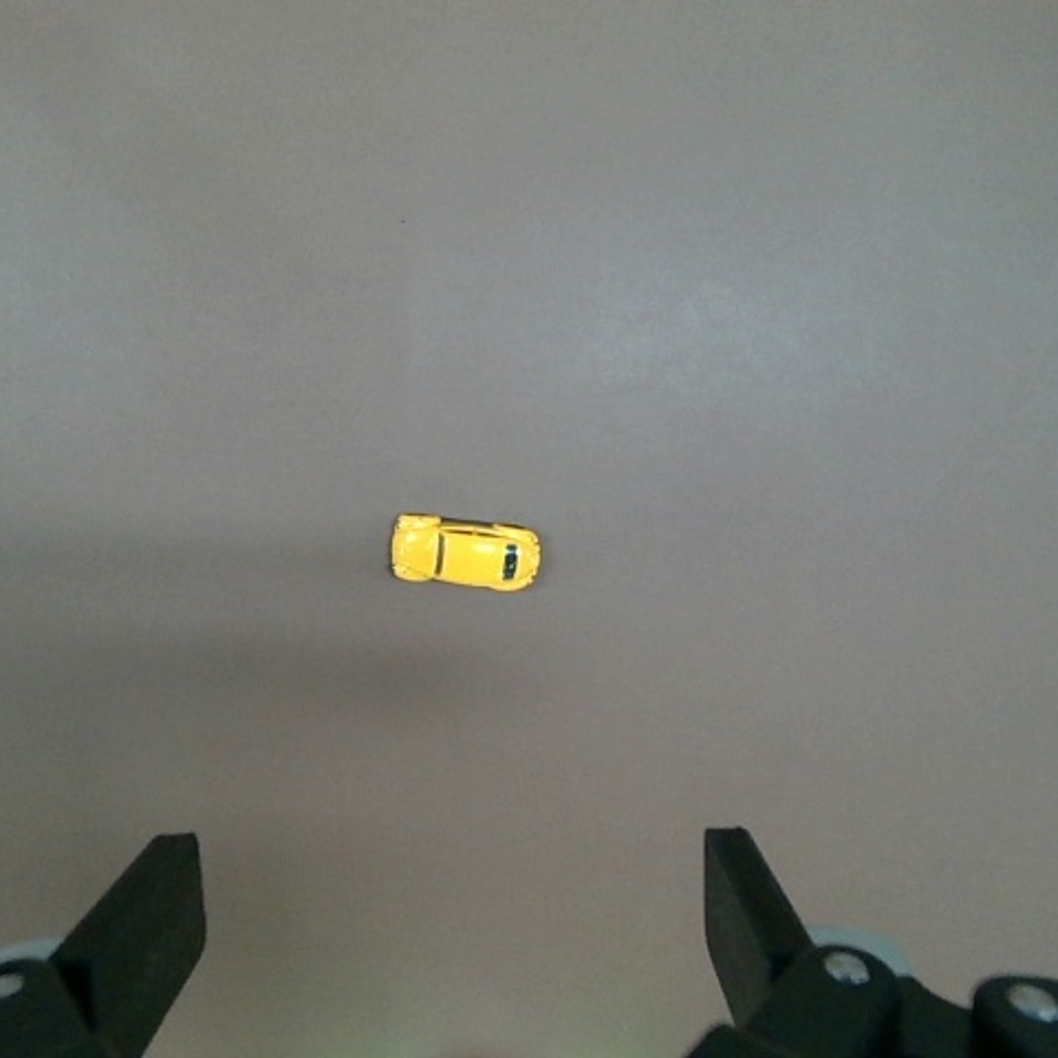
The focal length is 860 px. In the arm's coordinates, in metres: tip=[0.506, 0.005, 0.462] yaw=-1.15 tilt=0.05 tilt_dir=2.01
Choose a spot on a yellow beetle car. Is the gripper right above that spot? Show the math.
Yellow beetle car: pixel (494, 556)
Going straight down, the gripper lands at: (521, 545)
Gap right in the picture ≈ -0.018 m
Gap up in the picture ≈ -0.007 m
Picture right, in the arm's axes = (cos(yaw), sin(yaw)) = (cos(-1.15), sin(-1.15)) = (0.408, -0.913)
Picture up, in the arm's axes = (-sin(yaw), cos(yaw)) = (0.913, 0.408)
Move = gap right * picture right + gap up * picture up = -0.018 * (0.408, -0.913) + (-0.007) * (0.913, 0.408) = (-0.014, 0.014) m
Target = tip + move = (0.506, 0.005) + (-0.014, 0.014) = (0.492, 0.019) m
Length of the move = sqrt((-0.014)^2 + 0.014^2) = 0.01980 m
Lined up (within 0.02 m)? 0.01980 < 0.02, so yes
